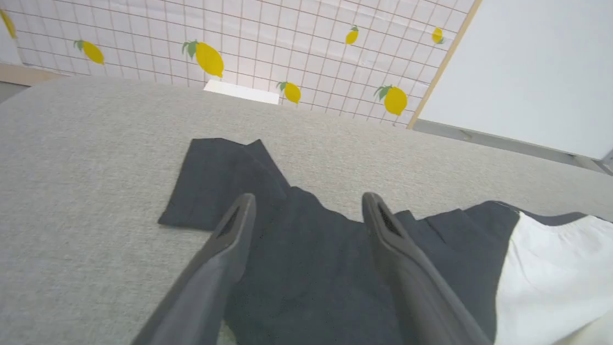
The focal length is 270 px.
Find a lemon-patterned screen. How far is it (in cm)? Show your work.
Location: (222, 44)
Endpoints: (22, 61), (442, 61)
Size in pixels = 442 - 22 = 420 px
Actual size ≈ 129.1 cm
Depth = focal length * actual size / size in pixels = 270 * 129.1 / 420 = 83.0 cm
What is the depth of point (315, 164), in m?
0.279
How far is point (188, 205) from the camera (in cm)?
20.7
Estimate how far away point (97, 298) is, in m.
0.152
